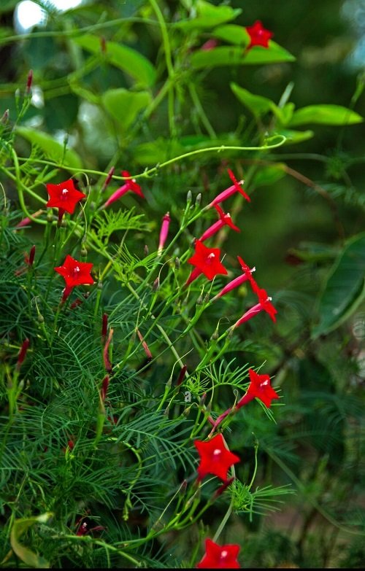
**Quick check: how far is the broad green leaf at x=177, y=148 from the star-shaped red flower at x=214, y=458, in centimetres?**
About 32.7 centimetres, straight-line.

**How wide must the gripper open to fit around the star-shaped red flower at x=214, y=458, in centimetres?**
Just about 1.8 centimetres.

